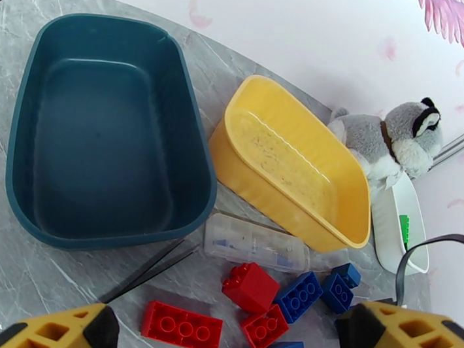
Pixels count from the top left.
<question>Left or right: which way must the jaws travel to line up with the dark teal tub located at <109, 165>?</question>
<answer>left</answer>
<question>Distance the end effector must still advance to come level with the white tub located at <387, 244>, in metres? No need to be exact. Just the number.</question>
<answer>0.27</answer>
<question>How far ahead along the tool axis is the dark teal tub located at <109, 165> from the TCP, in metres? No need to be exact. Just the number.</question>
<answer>0.16</answer>
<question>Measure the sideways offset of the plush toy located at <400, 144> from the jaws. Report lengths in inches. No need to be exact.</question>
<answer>right: 10</answer>
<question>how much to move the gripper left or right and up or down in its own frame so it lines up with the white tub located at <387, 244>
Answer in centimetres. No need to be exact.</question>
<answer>right: 27, down: 20</answer>
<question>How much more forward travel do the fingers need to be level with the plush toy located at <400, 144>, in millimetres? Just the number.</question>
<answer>286</answer>
